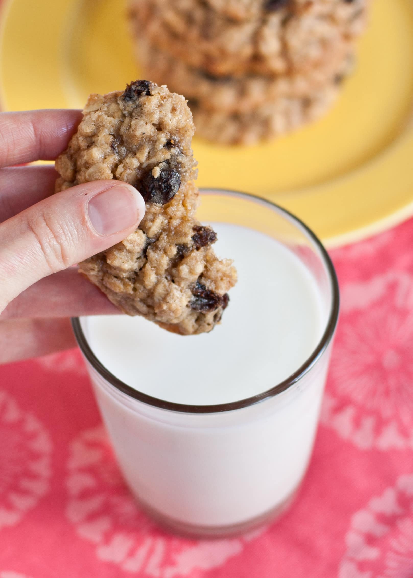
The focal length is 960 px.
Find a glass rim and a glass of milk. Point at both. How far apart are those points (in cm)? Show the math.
Glass rim: at (259, 396), depth ≈ 26.4 cm
Glass of milk: at (223, 381), depth ≈ 28.7 cm
Difference across the image ≈ 1.0 cm
Depth difference = 28.7 - 26.4 = 2.3 cm
Straight-line distance = √(difference across the image² + depth difference²) = √(1.0² + 2.3²) = 2.5 cm
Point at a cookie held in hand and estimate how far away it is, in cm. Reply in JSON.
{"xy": [168, 222], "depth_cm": 26.5}
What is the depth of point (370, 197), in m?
0.395
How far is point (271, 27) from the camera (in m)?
0.405
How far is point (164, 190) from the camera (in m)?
0.257
